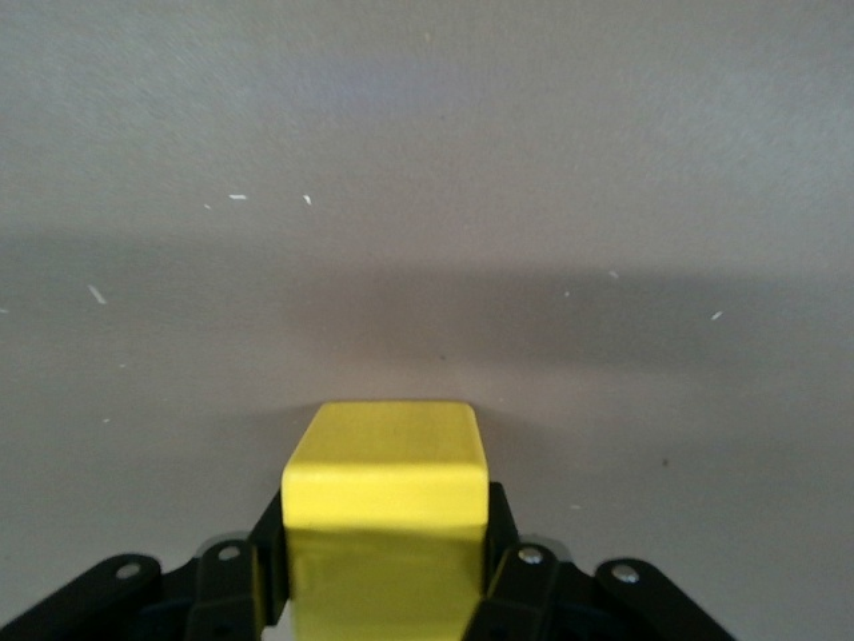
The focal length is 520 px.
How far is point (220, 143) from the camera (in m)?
0.149
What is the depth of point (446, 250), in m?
0.157
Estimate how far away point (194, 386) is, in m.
0.167
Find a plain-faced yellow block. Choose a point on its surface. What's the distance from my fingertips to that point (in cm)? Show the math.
Where the fingertips would meet: at (396, 510), depth ≈ 16.4 cm
Plain-faced yellow block: at (387, 480), depth ≈ 12.5 cm
Ahead = object depth - fingertip depth = 12.5 - 16.4 = -3.9 cm
Right of the fingertips ≈ 0.0 cm
Down from the fingertips ≈ -2.2 cm
Total distance = √(ahead² + right² + down²) = √((-3.9)² + 0.0² + (-2.2)²) = 4.5 cm
